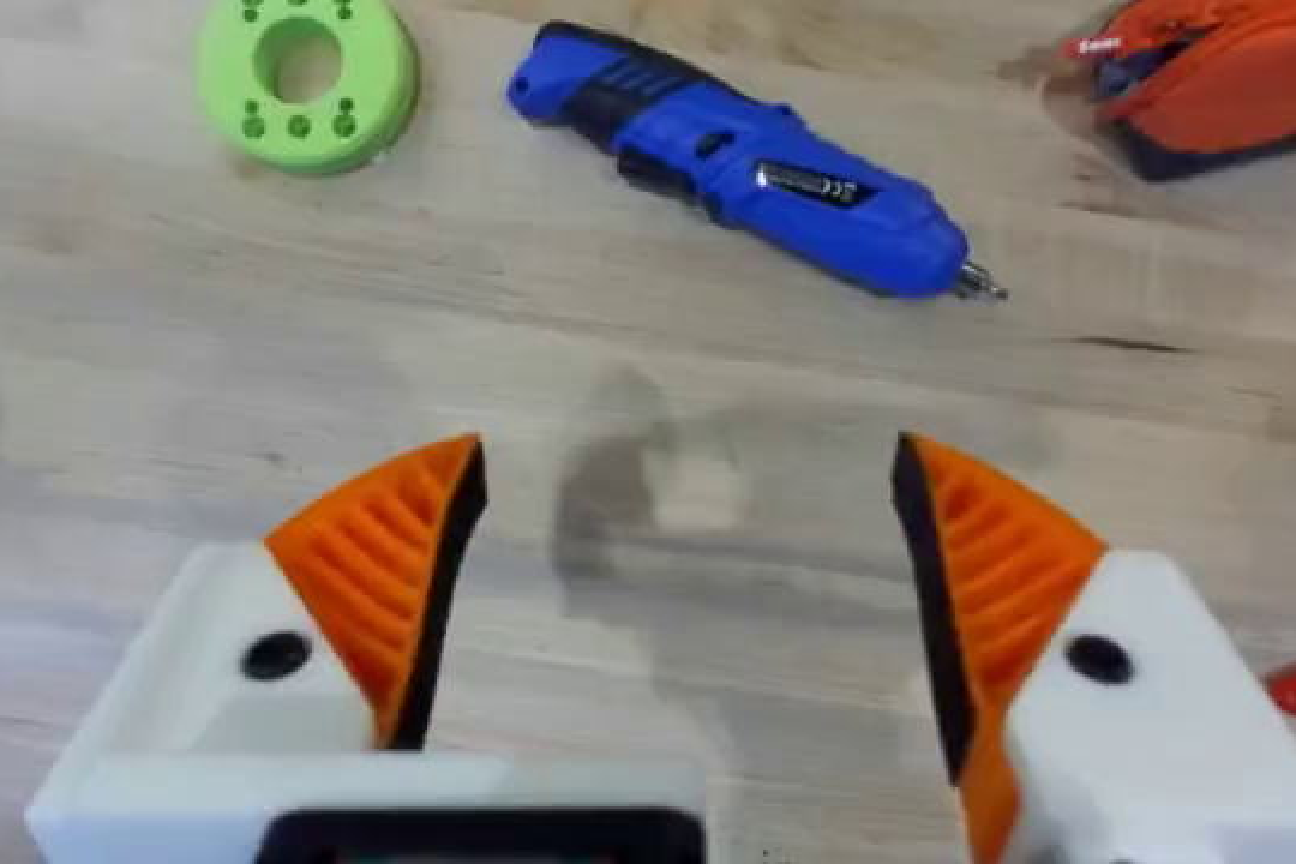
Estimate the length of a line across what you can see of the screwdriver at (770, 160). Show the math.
True span ~ 5.2 cm
Endpoints: (742, 226), (792, 111)
Span in the image = sqrt((792 - 742)**2 + (226 - 111)**2) = 125 px
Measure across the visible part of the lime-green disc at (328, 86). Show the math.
True span ~ 9.0 cm
Endpoints: (200, 86), (416, 86)
Span in the image = 416 - 200 = 216 px
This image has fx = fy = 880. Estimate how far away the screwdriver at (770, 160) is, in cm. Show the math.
Depth = focal length * true span / span in the image = 880 * 5.2 / 125 = 36.6 cm
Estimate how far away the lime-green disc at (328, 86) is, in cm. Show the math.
Depth = focal length * true span / span in the image = 880 * 9.0 / 216 = 36.7 cm
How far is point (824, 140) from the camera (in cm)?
36.7
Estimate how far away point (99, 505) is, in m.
0.39
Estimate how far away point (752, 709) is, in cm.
39.3
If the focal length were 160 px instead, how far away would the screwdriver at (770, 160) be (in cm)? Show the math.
Depth = focal length * true span / span in the image = 160 * 5.2 / 125 = 6.7 cm
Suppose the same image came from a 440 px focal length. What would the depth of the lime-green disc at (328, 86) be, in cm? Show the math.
Depth = focal length * true span / span in the image = 440 * 9.0 / 216 = 18.3 cm
